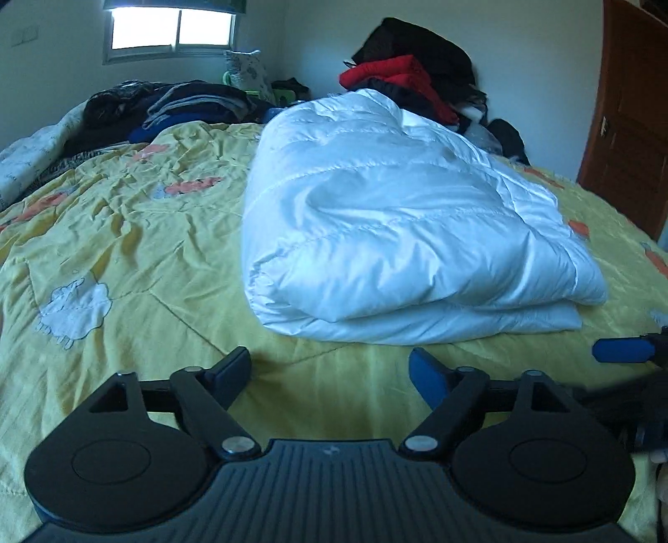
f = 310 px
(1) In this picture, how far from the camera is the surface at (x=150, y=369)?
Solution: 5.4 in
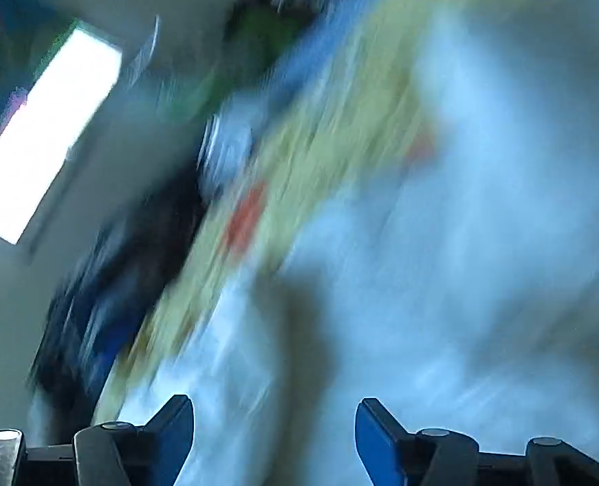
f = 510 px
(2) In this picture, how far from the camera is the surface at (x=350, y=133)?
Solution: 16.2 in
